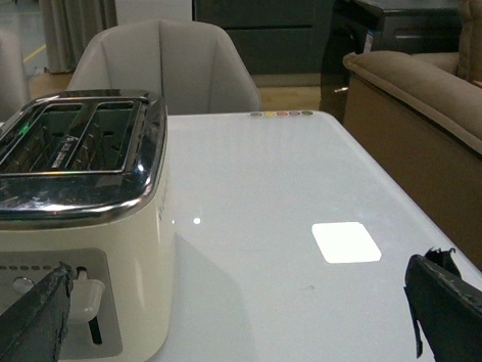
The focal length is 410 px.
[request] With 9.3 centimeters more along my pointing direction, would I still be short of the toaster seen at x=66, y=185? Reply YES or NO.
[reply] YES
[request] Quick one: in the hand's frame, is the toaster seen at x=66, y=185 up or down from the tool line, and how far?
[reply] Down by 7.3 centimeters.
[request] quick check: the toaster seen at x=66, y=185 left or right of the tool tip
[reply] Left.
